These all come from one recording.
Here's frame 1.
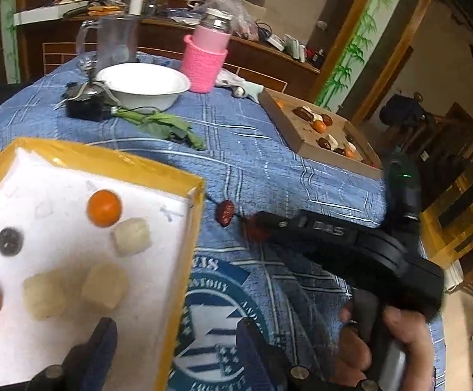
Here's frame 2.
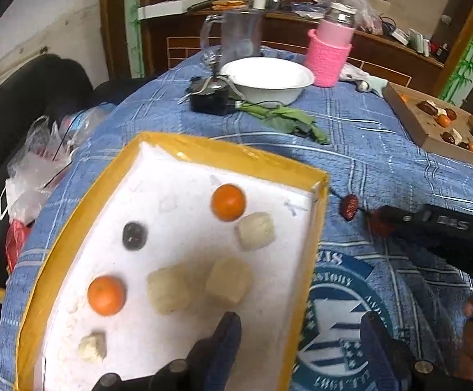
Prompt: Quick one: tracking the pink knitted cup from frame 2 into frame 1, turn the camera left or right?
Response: Left

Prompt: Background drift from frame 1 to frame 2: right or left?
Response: Right

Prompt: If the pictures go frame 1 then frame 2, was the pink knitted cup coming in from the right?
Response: No

